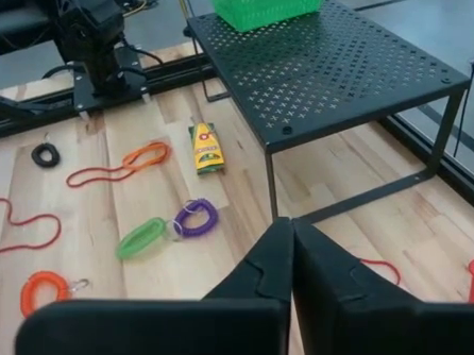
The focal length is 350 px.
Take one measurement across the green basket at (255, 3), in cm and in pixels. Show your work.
Real span ≈ 14.4 cm
Opposite edges: (214, 5), (320, 5)
Span in the image = 320 - 214 = 106 px
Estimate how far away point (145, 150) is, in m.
0.509
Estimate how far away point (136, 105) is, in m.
0.601
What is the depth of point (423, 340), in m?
0.035
